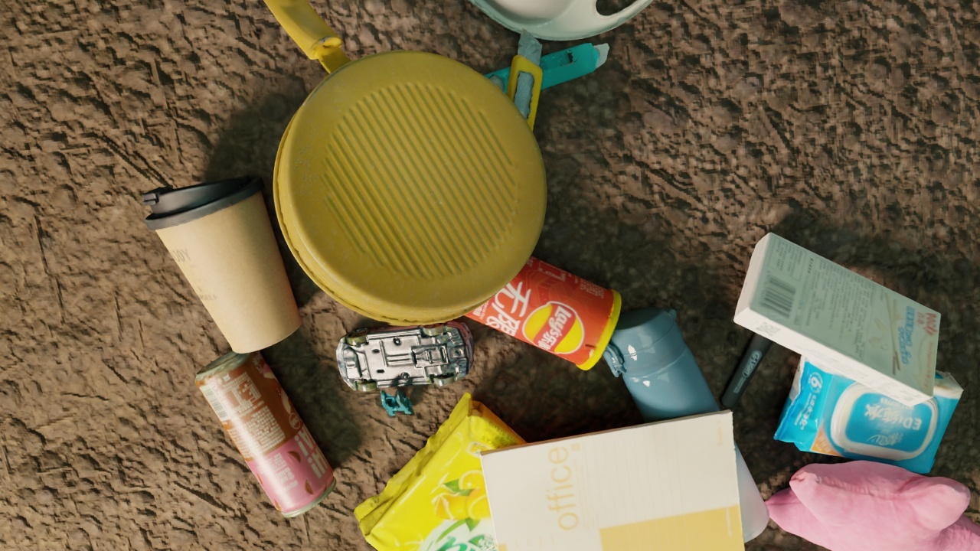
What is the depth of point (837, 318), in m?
0.556
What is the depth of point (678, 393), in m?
0.573
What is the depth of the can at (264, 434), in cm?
61.1
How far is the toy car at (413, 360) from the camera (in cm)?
60.8
